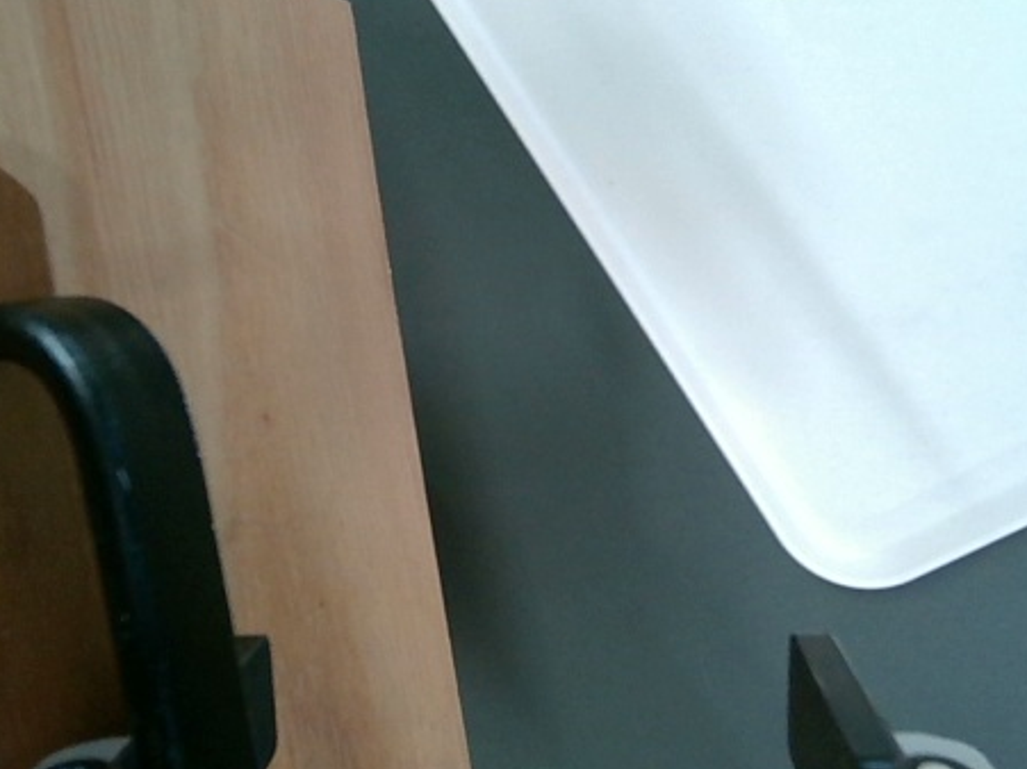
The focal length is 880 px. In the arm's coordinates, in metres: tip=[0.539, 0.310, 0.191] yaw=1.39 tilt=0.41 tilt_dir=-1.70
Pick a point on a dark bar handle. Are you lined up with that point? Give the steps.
Dark bar handle: at (146, 553)
Where the gripper would land: (768, 406)
Error right in the image ~ -0.021 m
Error up in the image ~ 0.036 m (measured in the arm's xy plane; from this camera angle, the point appears below the landing spot)
Image right, in the arm's axes = (cos(yaw), sin(yaw)) = (cos(1.39), sin(1.39)) = (0.180, 0.984)
Image up, in the arm's axes = (-sin(yaw), cos(yaw)) = (-0.984, 0.180)
Move = error right * image right + error up * image up = -0.021 * (0.180, 0.984) + 0.036 * (-0.984, 0.180) = (-0.039, -0.014) m
Target = tip + move = (0.539, 0.310) + (-0.039, -0.014) = (0.500, 0.296) m
Length of the move = sqrt((-0.039)**2 + (-0.014)**2) = 0.041 m
Lined up (within 0.02 m)? 0.041 >= 0.02, so no
